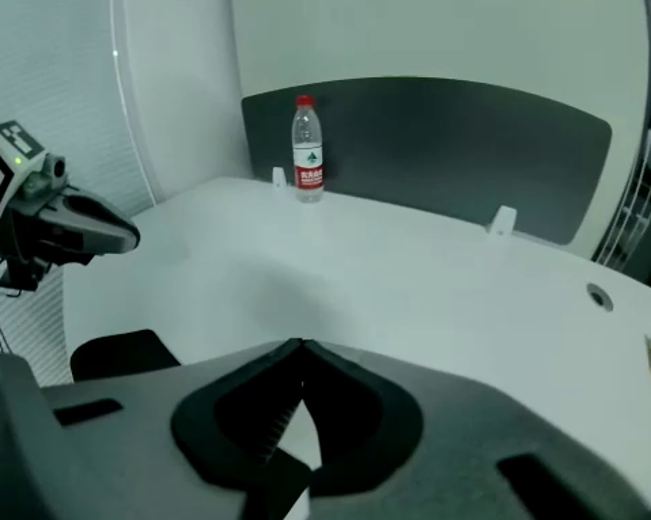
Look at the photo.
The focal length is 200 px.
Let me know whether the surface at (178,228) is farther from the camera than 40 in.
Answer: no
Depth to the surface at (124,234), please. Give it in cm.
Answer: 14.5 cm
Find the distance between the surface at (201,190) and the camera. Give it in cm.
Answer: 59.0 cm
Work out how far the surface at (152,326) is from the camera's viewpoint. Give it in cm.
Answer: 20.7 cm
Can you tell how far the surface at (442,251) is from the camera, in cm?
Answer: 31.2 cm
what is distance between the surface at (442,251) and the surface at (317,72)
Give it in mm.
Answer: 595 mm
